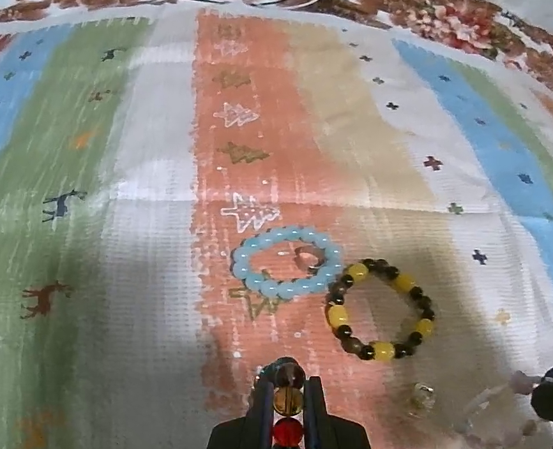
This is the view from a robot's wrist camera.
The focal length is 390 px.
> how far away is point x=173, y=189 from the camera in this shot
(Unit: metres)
around 0.295 m
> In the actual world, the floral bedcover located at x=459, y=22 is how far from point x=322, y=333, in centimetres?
around 85.3 cm
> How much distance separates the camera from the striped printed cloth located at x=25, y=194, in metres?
around 0.268 m
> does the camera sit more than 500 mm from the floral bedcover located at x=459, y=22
yes
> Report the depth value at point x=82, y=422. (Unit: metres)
around 0.171 m
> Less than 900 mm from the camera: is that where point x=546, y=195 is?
yes
